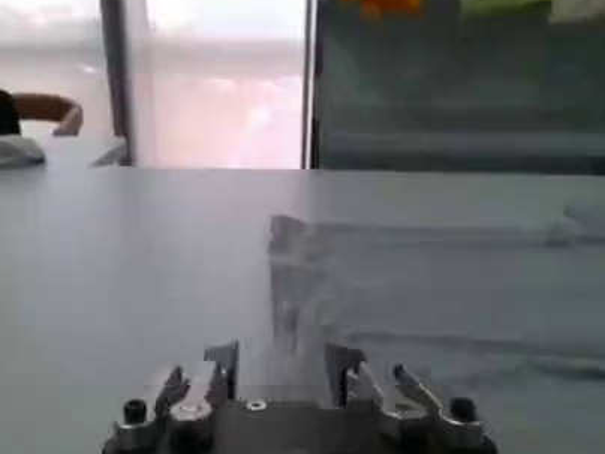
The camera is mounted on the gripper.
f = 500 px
The estimated depth of the point at (x=384, y=279) from the camera is 43.4 centimetres.
Measured from the camera, the closer of the point at (x=604, y=47) and the point at (x=17, y=337) is the point at (x=17, y=337).
As for the point at (x=120, y=345) and the point at (x=529, y=447), the farther away is the point at (x=120, y=345).
Comparing how far the point at (x=343, y=90) and the point at (x=312, y=271) are from the camera, the nearer is the point at (x=312, y=271).
The straight-line distance between the point at (x=312, y=271) and the point at (x=343, y=90) is 121.7 centimetres.
